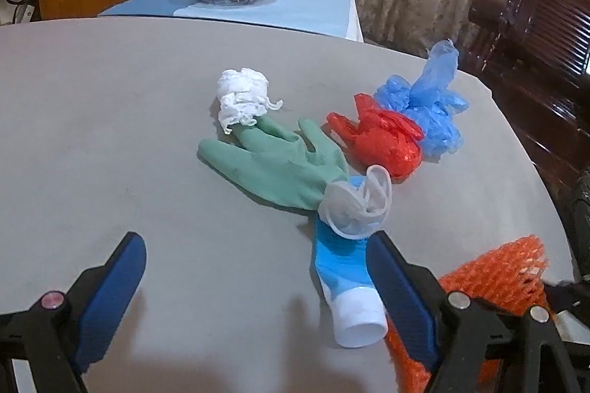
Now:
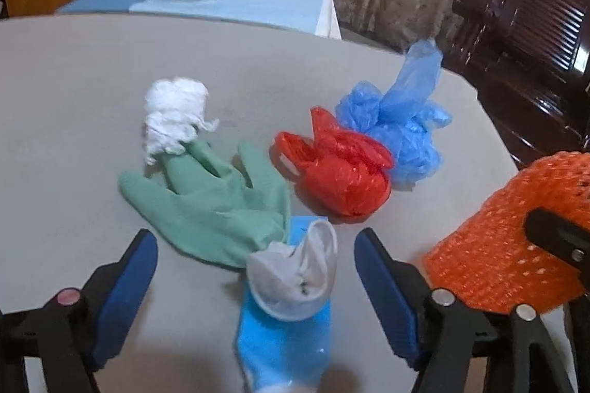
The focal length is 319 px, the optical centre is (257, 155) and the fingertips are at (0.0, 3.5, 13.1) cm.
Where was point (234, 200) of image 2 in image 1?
[302, 159]
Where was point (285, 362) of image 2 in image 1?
[357, 273]
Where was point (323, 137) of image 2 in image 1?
[367, 114]
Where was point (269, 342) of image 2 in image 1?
[340, 263]
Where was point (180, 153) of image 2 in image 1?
[252, 125]
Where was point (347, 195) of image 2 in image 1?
[390, 157]
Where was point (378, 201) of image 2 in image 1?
[413, 165]
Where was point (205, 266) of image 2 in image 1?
[281, 211]
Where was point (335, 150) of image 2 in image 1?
[378, 124]
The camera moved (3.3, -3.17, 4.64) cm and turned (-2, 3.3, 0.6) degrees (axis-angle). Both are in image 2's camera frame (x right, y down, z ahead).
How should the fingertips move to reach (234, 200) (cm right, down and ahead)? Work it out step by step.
In image 1: (302, 159)
Lens distortion: small
Corrected for the turn = (302, 159) rotated by (2, -3.3, -0.6) degrees = (283, 147)
Disparity in y = 147 − 200 = -53 px
Pixels from centre = 147 − 155 = -8 px
Depth = (focal length × move down − pixels from centre × move ahead) ÷ disparity = (319 × (-3.17) − (-8) × 4.64) ÷ (-53) = (-1011.23 − (-37.12)) ÷ (-53) = -974.11 ÷ (-53) = 18.4 cm
Right of the camera = (x − centre x) × depth ÷ focal length = (234 − 257) × 18.4 ÷ 319 = -1.3 cm
Down from the camera = (y − centre y) × depth ÷ focal length = (200 − 155) × 18.4 ÷ 319 = 2.6 cm
From the fingertips = (right, down, depth) − fingertips = (-1.3, 2.6, 18.4) − (0.0, 3.5, 13.1) = (-1.3, -0.9, 5.3) cm
Between the fingers? no
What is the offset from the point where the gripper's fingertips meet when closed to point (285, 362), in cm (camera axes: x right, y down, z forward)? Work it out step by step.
In image 1: (357, 273)
Lens distortion: too large to triangulate
Depth by eye ≈ 12.0 cm
Right of the camera ≈ 1.3 cm
Down from the camera ≈ 9.3 cm
From the fingertips = (right, down, depth) − fingertips = (1.3, 9.3, 12.0) − (0.0, 3.5, 13.1) = (1.3, 5.8, -1.1) cm
Between the fingers? no
